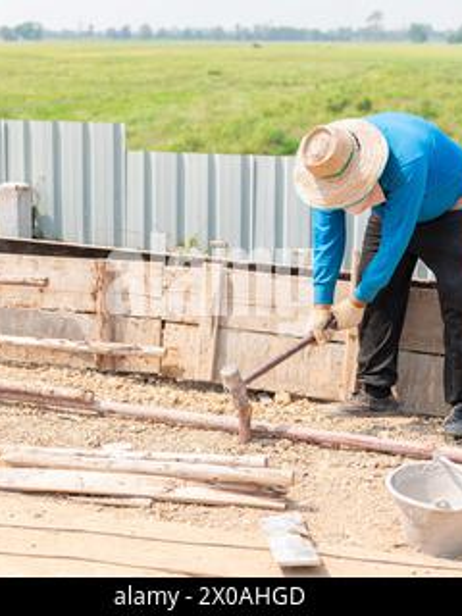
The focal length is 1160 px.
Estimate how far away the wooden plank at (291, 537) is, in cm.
457.4
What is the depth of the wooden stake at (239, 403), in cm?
571.5
